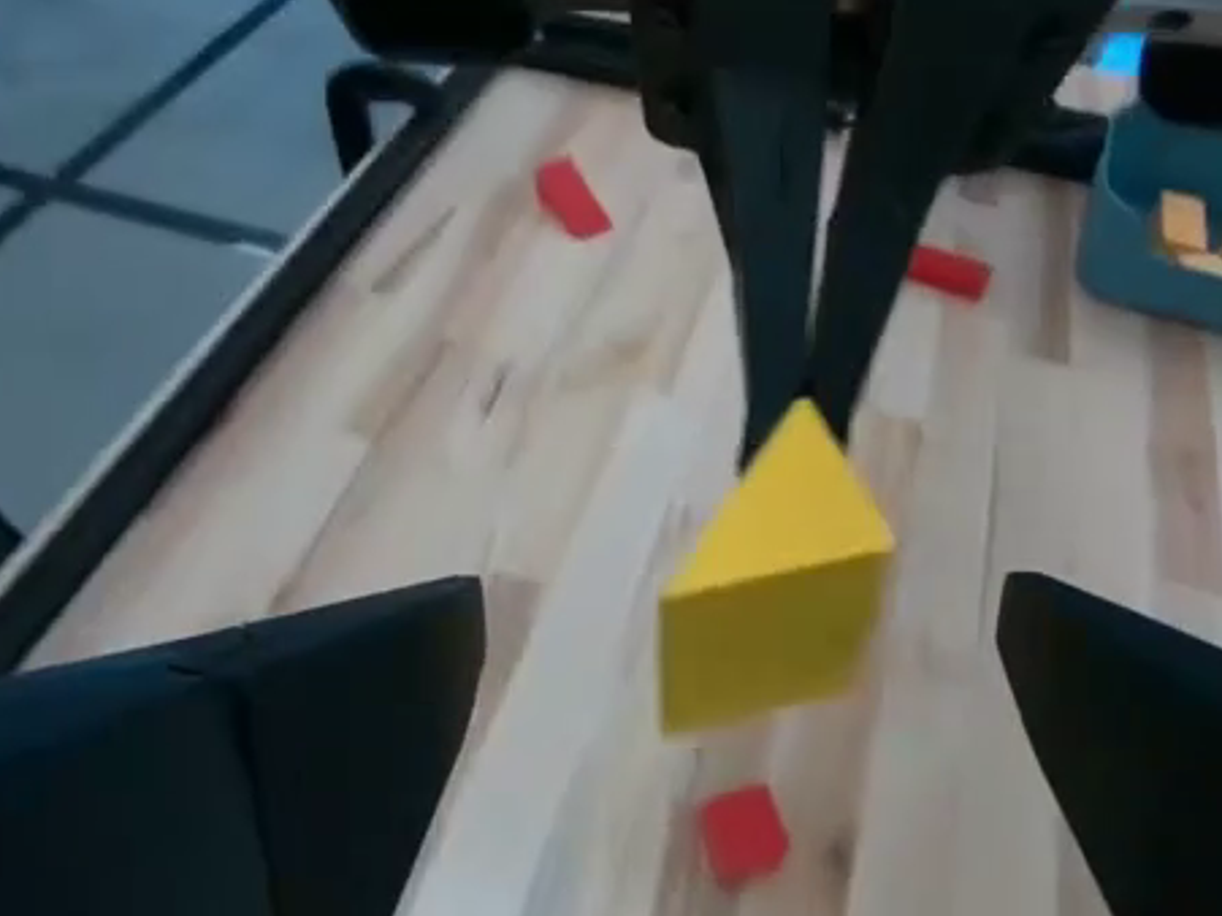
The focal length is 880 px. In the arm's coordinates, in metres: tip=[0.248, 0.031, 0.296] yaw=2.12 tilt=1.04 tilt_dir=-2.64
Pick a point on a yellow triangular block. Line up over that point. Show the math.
Yellow triangular block: pixel (776, 570)
Where the gripper would land: (743, 616)
Gap right in the picture ~ 0.003 m
Gap up in the picture ~ 0.004 m
Picture right, in the arm's axes = (cos(yaw), sin(yaw)) = (cos(2.12), sin(2.12)) = (-0.522, 0.853)
Picture up, in the arm's axes = (-sin(yaw), cos(yaw)) = (-0.853, -0.522)
Move = gap right * picture right + gap up * picture up = 0.003 * (-0.522, 0.853) + 0.004 * (-0.853, -0.522) = (-0.005, 0.000) m
Target = tip + move = (0.248, 0.031) + (-0.005, 0.000) = (0.243, 0.031) m
Distance to move = sqrt((-0.005)**2 + 0.000**2) = 0.005 m
Lined up before moving (within 0.02 m)? 0.005 < 0.02, so yes
